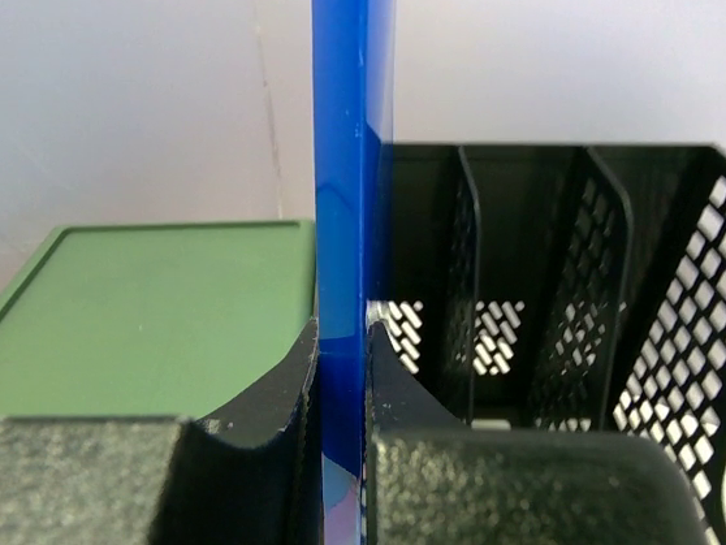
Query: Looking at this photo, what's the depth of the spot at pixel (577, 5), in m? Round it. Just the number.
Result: 0.35
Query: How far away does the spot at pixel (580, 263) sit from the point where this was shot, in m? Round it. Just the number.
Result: 0.33
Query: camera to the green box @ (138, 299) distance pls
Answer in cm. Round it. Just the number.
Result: 30
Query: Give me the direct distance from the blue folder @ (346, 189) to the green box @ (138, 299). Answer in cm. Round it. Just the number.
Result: 25
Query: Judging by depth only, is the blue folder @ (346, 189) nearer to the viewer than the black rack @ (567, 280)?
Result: Yes
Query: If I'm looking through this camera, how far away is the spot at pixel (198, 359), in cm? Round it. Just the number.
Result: 26
